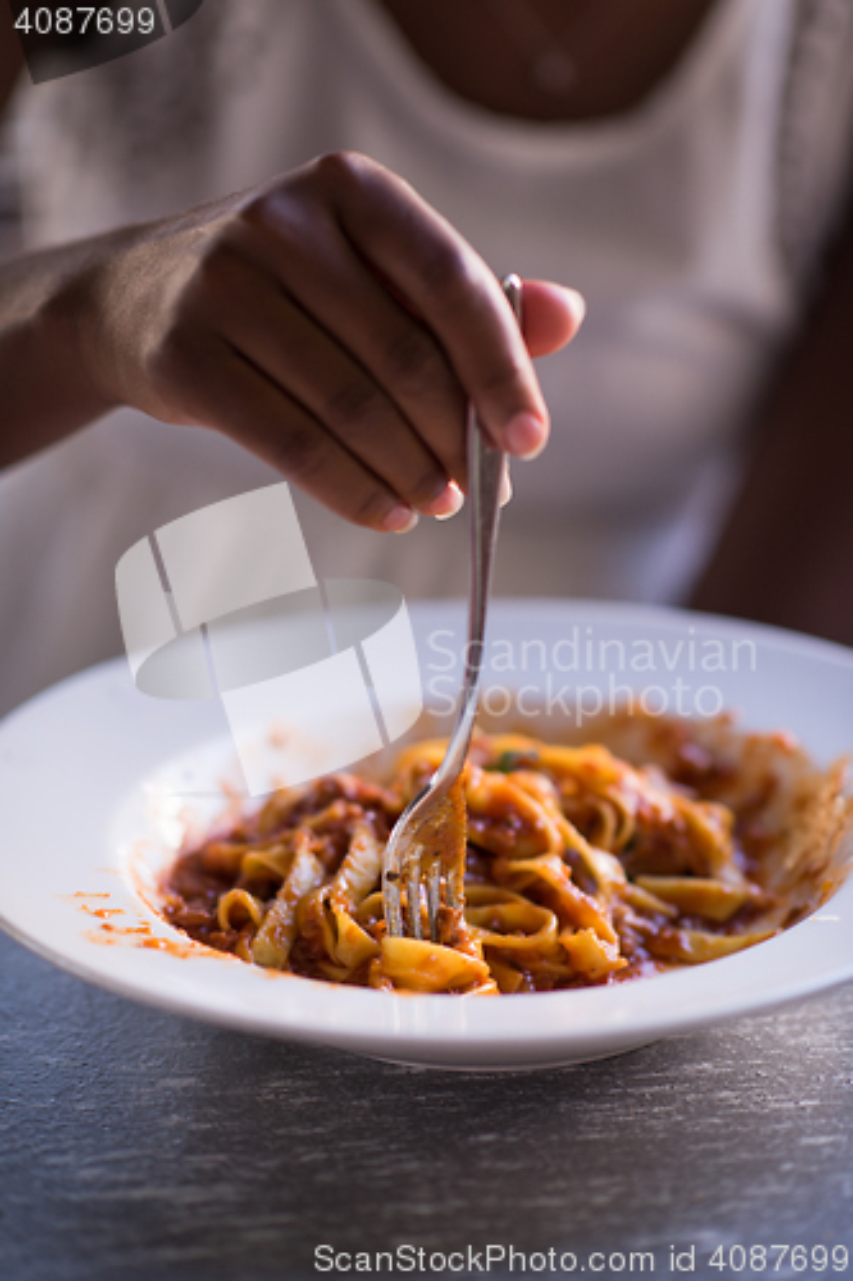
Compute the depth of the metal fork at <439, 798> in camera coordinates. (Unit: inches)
That's 17.8 in.
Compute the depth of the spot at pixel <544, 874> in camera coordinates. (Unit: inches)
That's 19.1 in.
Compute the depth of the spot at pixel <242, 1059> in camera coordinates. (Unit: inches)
That's 16.8 in.
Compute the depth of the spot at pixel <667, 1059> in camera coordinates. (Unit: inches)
That's 16.7 in.
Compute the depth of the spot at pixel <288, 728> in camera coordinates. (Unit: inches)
That's 22.9 in.
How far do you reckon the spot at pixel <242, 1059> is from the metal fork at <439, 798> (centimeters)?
Looks like 8.7 cm.
